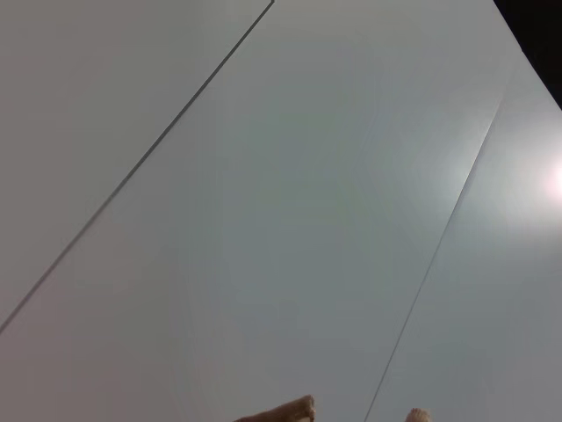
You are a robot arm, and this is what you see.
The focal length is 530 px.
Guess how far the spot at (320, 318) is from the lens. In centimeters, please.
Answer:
The depth is 61.3cm.
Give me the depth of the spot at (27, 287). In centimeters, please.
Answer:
43.7cm from the camera.
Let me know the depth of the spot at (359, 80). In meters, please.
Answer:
The camera is 0.701m from the spot at (359, 80).
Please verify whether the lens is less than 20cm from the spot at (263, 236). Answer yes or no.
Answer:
no
